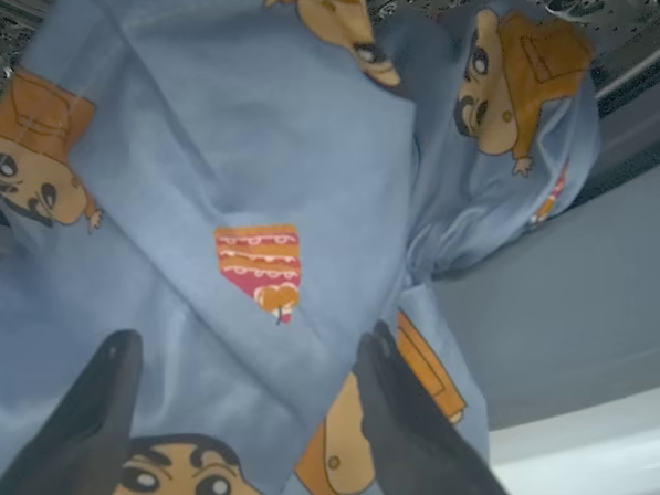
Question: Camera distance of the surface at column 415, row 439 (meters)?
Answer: 0.080

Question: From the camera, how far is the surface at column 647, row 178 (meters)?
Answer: 0.160

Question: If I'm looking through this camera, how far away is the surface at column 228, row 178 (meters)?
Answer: 0.111

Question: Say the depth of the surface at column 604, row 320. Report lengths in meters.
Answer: 0.154

